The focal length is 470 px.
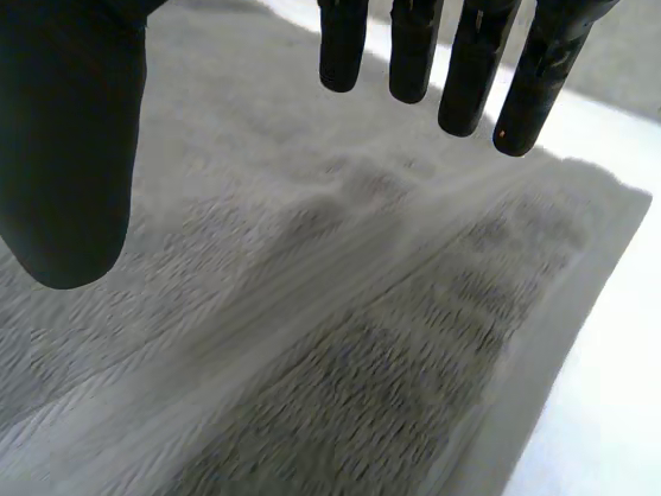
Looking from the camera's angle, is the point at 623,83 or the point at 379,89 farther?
the point at 623,83

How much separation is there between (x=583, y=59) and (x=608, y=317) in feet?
1.57

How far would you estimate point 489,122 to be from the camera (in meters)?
0.41

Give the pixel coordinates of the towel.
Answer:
[311, 341]

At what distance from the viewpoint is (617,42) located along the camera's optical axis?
1.802ft

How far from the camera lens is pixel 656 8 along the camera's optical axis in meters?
0.52

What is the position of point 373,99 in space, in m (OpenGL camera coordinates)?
(0.037, 0.129, -0.399)

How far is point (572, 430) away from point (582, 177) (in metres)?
0.24

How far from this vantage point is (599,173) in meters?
0.37

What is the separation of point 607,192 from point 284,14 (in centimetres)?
42.9

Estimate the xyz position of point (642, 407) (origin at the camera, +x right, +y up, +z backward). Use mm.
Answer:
(125, -64, -187)

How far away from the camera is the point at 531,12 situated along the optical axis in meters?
0.58

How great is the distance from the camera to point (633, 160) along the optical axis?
418mm

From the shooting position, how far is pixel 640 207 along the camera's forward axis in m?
0.33

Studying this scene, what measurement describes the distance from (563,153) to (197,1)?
0.43m

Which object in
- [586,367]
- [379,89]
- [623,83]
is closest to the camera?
[586,367]

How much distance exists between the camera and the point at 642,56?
54.5 centimetres
